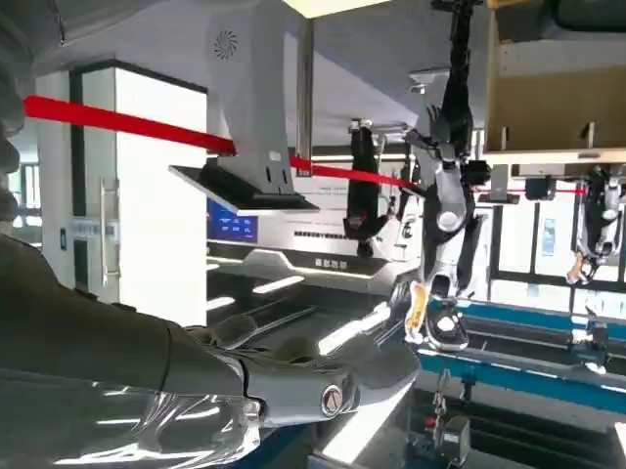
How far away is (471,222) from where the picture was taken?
1.901m

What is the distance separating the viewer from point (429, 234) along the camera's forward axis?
1.809 m

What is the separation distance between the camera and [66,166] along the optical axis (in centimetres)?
329.2

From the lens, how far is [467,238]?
1866mm

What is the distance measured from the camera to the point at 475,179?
187.3 centimetres

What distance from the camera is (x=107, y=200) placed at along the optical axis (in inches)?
120.62

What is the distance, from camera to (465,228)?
1.845m
